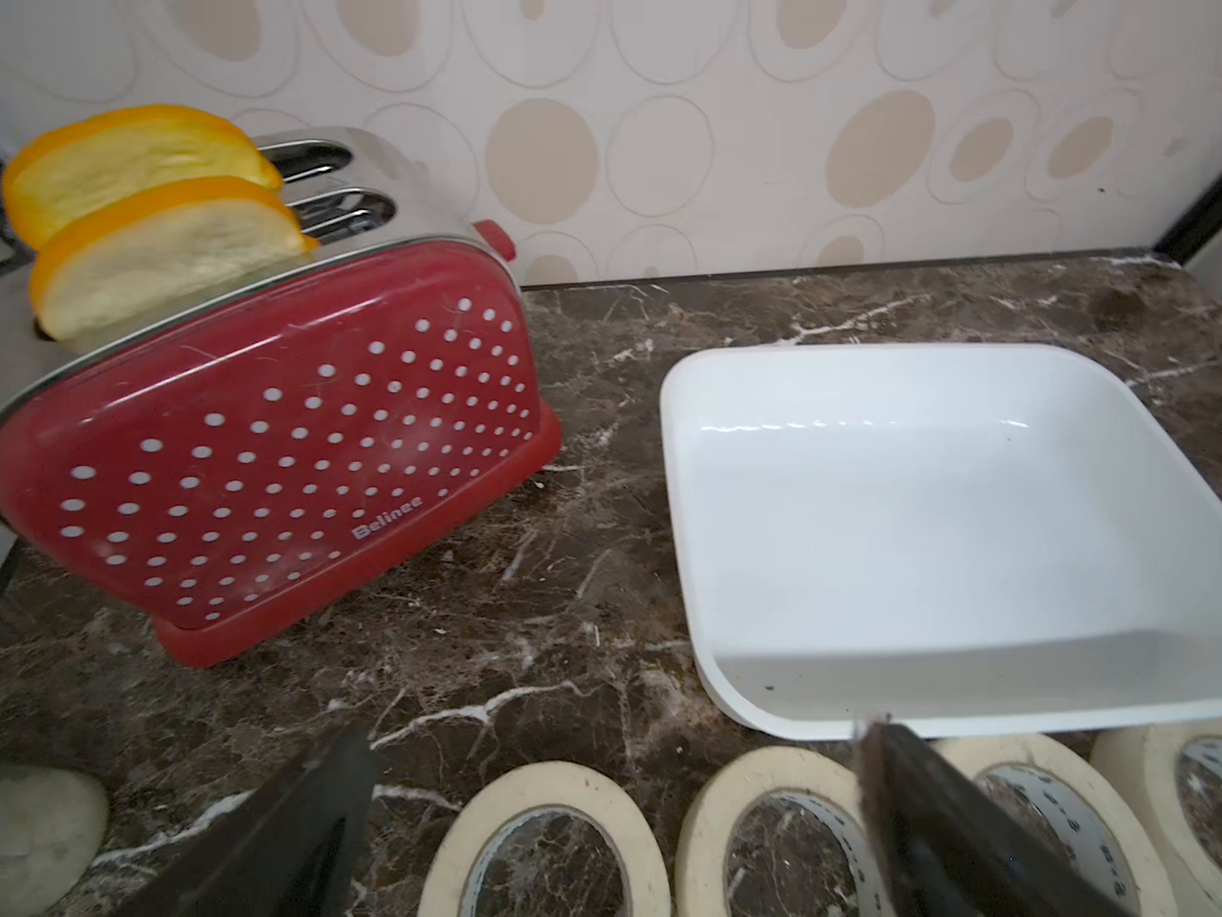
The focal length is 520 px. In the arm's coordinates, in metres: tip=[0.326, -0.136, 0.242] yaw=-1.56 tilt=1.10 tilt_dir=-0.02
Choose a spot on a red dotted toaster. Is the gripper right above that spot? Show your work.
Red dotted toaster: at (266, 437)
Where the gripper would land: (595, 819)
Offset right in the image ~ -0.158 m
Offset up in the image ~ 0.133 m
Image right, in the arm's axes = (cos(yaw), sin(yaw)) = (cos(-1.56), sin(-1.56)) = (0.011, -1.000)
Image up, in the arm's axes = (-sin(yaw), cos(yaw)) = (1.000, 0.011)
Move = offset right * image right + offset up * image up = -0.158 * (0.011, -1.000) + 0.133 * (1.000, 0.011) = (0.131, 0.159) m
New position = tip + move = (0.326, -0.136) + (0.131, 0.159) = (0.457, 0.023) m
Distance to move = sqrt(0.131**2 + 0.159**2) = 0.206 m
Lined up (within 0.02 m)? 0.206 >= 0.02, so no
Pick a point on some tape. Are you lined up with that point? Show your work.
Tape: at (546, 788)
Where the gripper would land: (595, 819)
Offset right in the image ~ -0.025 m
Offset up in the image ~ 0.012 m
Image right, in the arm's axes = (cos(yaw), sin(yaw)) = (cos(-1.56), sin(-1.56)) = (0.011, -1.000)
Image up, in the arm's axes = (-sin(yaw), cos(yaw)) = (1.000, 0.011)
Move = offset right * image right + offset up * image up = -0.025 * (0.011, -1.000) + 0.012 * (1.000, 0.011) = (0.012, 0.025) m
New position = tip + move = (0.326, -0.136) + (0.012, 0.025) = (0.338, -0.111) m
Distance to move = sqrt(0.012**2 + 0.025**2) = 0.028 m
Lined up (within 0.02 m)? 0.028 >= 0.02, so no
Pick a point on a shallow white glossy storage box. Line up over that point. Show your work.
Shallow white glossy storage box: at (964, 555)
Where the gripper would land: (595, 819)
Offset right in the image ~ 0.268 m
Offset up in the image ~ 0.153 m
Image right, in the arm's axes = (cos(yaw), sin(yaw)) = (cos(-1.56), sin(-1.56)) = (0.011, -1.000)
Image up, in the arm's axes = (-sin(yaw), cos(yaw)) = (1.000, 0.011)
Move = offset right * image right + offset up * image up = 0.268 * (0.011, -1.000) + 0.153 * (1.000, 0.011) = (0.156, -0.266) m
New position = tip + move = (0.326, -0.136) + (0.156, -0.266) = (0.482, -0.402) m
Distance to move = sqrt(0.156**2 + (-0.266)**2) = 0.308 m
Already lined up (within 0.02 m)? 0.308 >= 0.02, so no
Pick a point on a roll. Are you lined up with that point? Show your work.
Roll: at (1096, 826)
Where the gripper would land: (595, 819)
Offset right in the image ~ 0.260 m
Offset up in the image ~ -0.003 m
Image right, in the arm's axes = (cos(yaw), sin(yaw)) = (cos(-1.56), sin(-1.56)) = (0.011, -1.000)
Image up, in the arm's axes = (-sin(yaw), cos(yaw)) = (1.000, 0.011)
Move = offset right * image right + offset up * image up = 0.260 * (0.011, -1.000) + (-0.003) * (1.000, 0.011) = (0.000, -0.260) m
New position = tip + move = (0.326, -0.136) + (0.000, -0.260) = (0.326, -0.396) m
Distance to move = sqrt(0.000**2 + (-0.260)**2) = 0.260 m
Lined up (within 0.02 m)? 0.260 >= 0.02, so no
